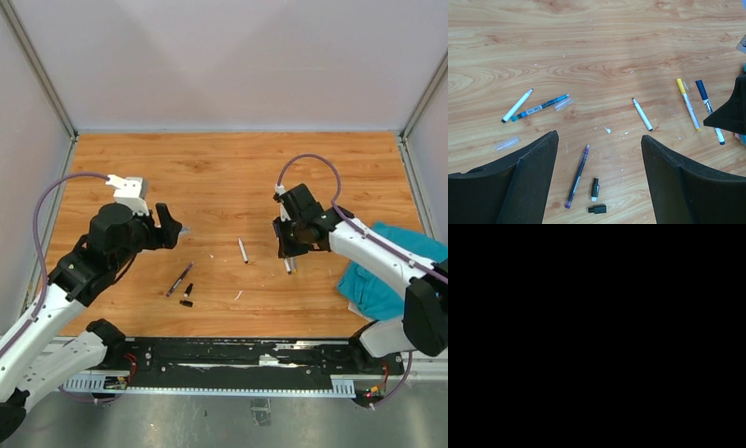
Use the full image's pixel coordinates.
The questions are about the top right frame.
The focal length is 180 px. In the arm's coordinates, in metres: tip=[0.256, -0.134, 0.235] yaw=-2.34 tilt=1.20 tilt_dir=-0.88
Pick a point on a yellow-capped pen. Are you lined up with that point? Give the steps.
Yellow-capped pen: pixel (688, 104)
Going straight down, the gripper lands at: (569, 156)
Offset right in the image ~ 0.284 m
Offset up in the image ~ 0.138 m
Image right, in the arm's axes = (cos(yaw), sin(yaw)) = (cos(-2.34), sin(-2.34)) = (-0.696, -0.718)
Image up, in the arm's axes = (-sin(yaw), cos(yaw)) = (0.718, -0.696)
Move = offset right * image right + offset up * image up = 0.284 * (-0.696, -0.718) + 0.138 * (0.718, -0.696) = (-0.099, -0.300) m
Target = tip + move = (0.256, -0.134) + (-0.099, -0.300) = (0.157, -0.434) m
Distance to move = sqrt((-0.099)**2 + (-0.300)**2) = 0.316 m
Lined up (within 0.02 m)? 0.316 >= 0.02, so no
